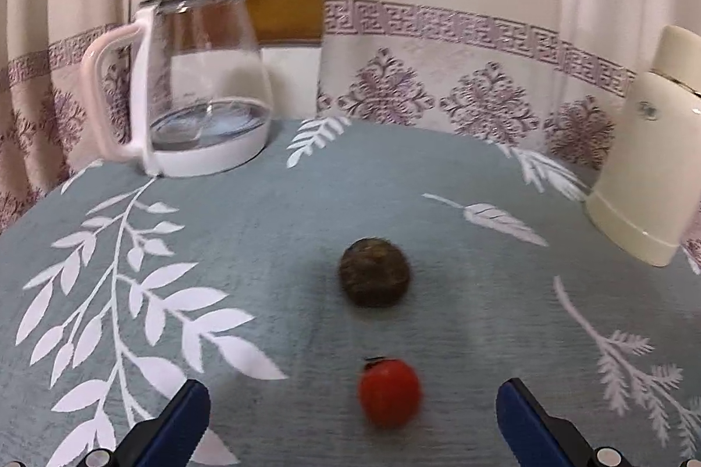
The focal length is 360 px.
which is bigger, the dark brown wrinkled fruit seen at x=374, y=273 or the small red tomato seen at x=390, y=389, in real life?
The dark brown wrinkled fruit
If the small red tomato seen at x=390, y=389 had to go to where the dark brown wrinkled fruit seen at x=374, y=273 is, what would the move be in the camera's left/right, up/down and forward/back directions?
0 inches to the left, 2 inches up, 2 inches forward
